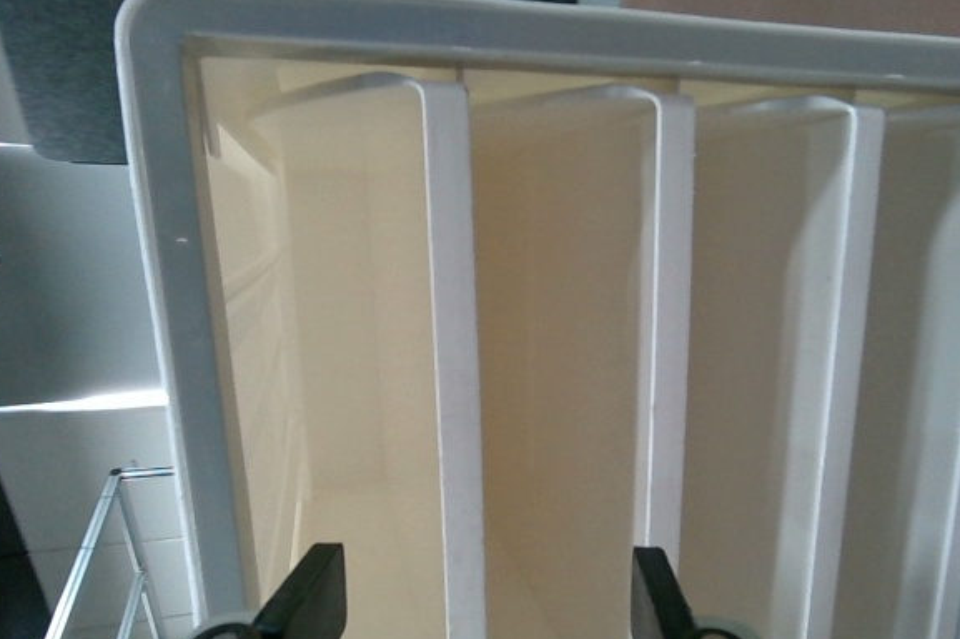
sideways alignment to the drawer @ (346, 360): left: 13.7 cm
forward gap from the fingertips along the gripper's pointing direction to the drawer @ (346, 360): 36.8 cm
